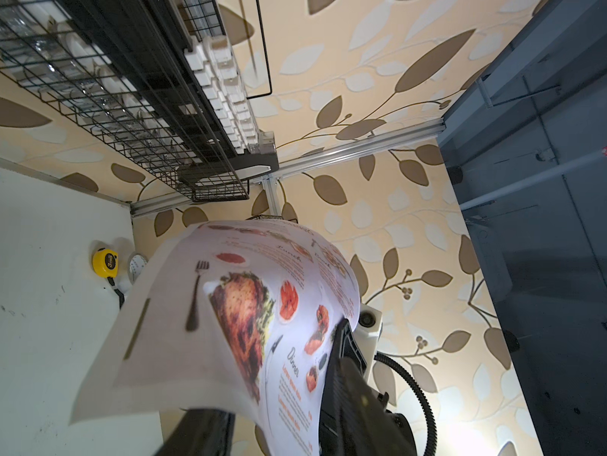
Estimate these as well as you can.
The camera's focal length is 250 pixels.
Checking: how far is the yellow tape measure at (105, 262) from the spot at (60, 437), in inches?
11.5 inches
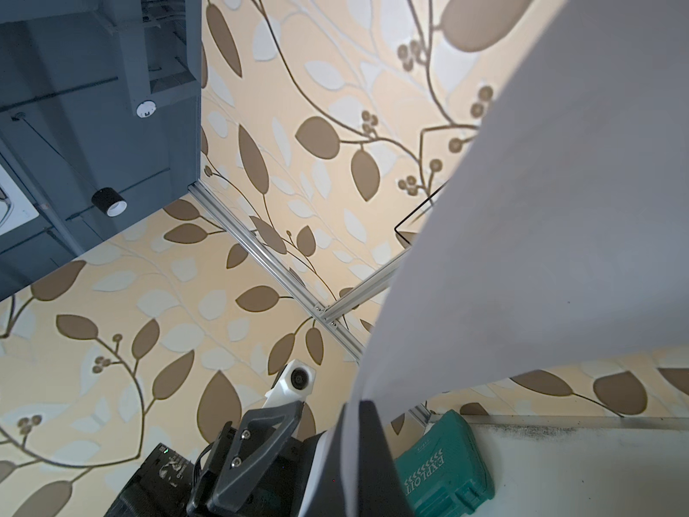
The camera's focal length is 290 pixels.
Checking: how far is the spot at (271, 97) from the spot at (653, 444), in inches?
31.1 inches
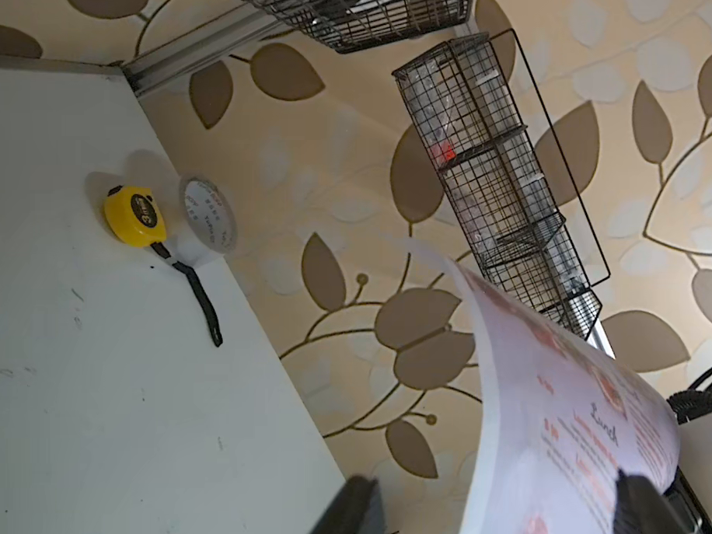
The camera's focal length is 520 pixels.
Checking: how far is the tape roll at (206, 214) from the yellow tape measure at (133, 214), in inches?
3.5 inches
